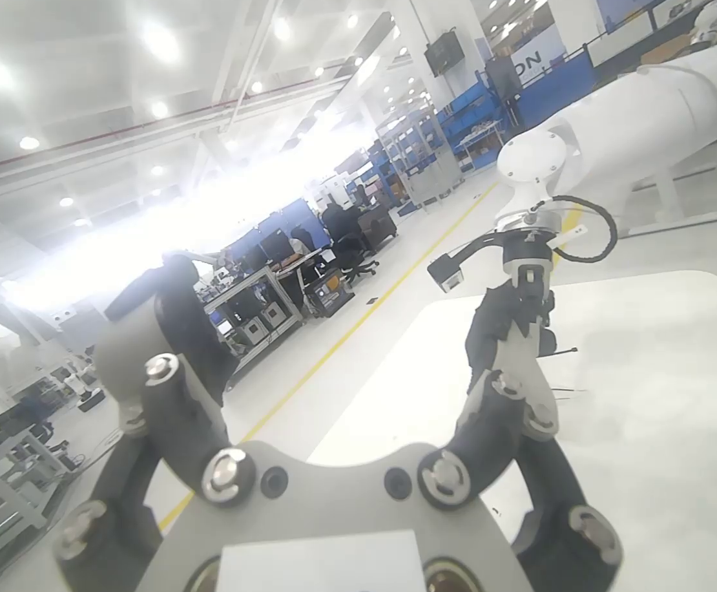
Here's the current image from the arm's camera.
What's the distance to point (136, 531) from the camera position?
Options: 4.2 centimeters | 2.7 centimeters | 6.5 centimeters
6.5 centimeters
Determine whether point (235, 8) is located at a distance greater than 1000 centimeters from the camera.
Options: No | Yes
No
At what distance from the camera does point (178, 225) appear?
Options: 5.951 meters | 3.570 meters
5.951 meters
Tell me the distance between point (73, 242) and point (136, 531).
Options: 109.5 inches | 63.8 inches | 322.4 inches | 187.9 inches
322.4 inches
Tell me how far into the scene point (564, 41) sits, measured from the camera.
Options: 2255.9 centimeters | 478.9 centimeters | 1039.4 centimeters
478.9 centimeters
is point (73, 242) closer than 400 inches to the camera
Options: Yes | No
Yes
